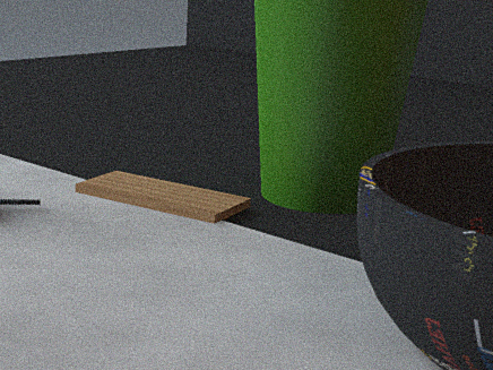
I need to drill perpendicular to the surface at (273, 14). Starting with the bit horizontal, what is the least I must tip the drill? Approximately 6 deg.
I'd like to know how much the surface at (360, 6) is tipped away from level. Approximately 84 deg.
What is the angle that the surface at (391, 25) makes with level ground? Approximately 84 deg.
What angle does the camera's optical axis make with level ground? Approximately 15 deg.
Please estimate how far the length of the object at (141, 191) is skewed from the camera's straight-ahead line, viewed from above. Approximately 63 deg.
